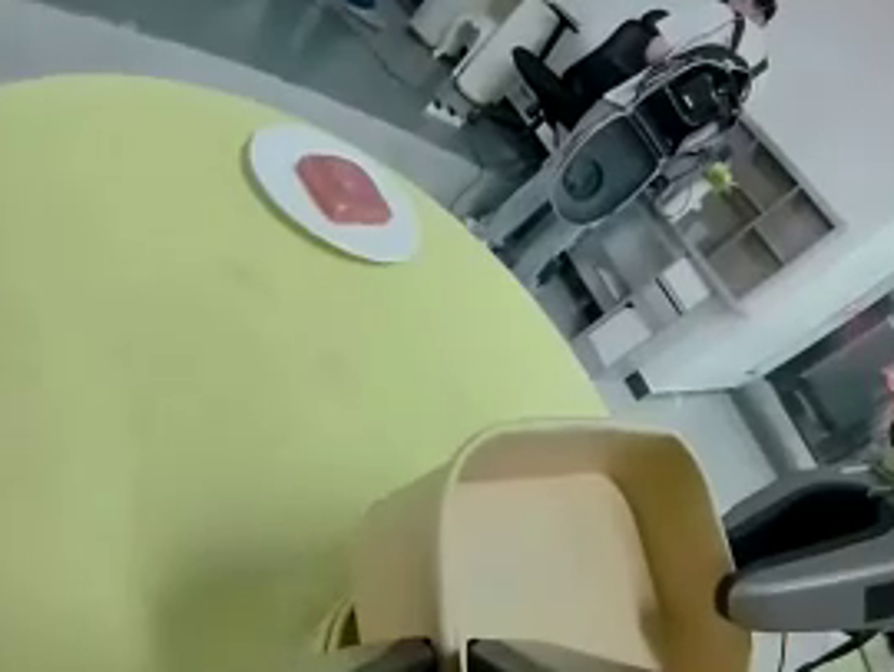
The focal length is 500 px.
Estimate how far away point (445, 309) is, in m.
0.393
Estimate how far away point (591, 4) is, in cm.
244.5
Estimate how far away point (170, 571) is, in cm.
17.2
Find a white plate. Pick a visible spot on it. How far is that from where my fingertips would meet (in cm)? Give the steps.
Where the fingertips would meet: at (491, 626), depth ≈ 11.0 cm
White plate: at (273, 157), depth ≈ 33.7 cm
Forward = object depth − fingertip depth = 33.7 − 11.0 = 22.7 cm
Right of the fingertips ≈ -14.4 cm
Down from the fingertips ≈ -23.1 cm
Total distance = √(forward² + right² + down²) = √(22.7² + (-14.4)² + (-23.1)²) = 35.4 cm
